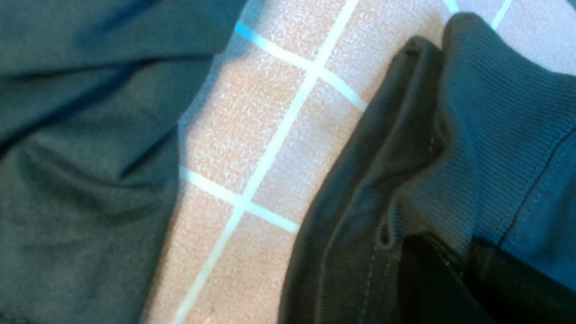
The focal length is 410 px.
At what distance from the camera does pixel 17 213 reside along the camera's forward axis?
0.08 meters

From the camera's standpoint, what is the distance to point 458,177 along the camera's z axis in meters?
0.11

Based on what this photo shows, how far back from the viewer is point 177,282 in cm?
9.7

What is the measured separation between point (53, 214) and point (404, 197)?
83 mm

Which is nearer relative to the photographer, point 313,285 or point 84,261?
point 84,261

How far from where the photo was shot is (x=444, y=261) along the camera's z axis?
0.10 m

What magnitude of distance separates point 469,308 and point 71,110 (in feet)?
0.30

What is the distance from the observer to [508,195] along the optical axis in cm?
12.3

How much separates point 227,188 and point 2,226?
47 millimetres

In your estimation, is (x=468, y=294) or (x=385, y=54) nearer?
(x=468, y=294)

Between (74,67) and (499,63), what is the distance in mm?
106

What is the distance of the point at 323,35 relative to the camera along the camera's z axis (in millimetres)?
106

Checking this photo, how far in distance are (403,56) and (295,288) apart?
69 millimetres

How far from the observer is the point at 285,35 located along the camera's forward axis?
103 millimetres

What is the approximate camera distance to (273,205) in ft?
0.34

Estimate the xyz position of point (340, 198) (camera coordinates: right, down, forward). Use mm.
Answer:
(14, 9, 109)

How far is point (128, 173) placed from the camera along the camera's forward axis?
0.09 m

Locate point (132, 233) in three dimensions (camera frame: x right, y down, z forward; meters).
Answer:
(-0.035, 0.015, 0.091)

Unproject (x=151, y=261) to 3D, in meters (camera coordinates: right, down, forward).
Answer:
(-0.031, 0.022, 0.093)
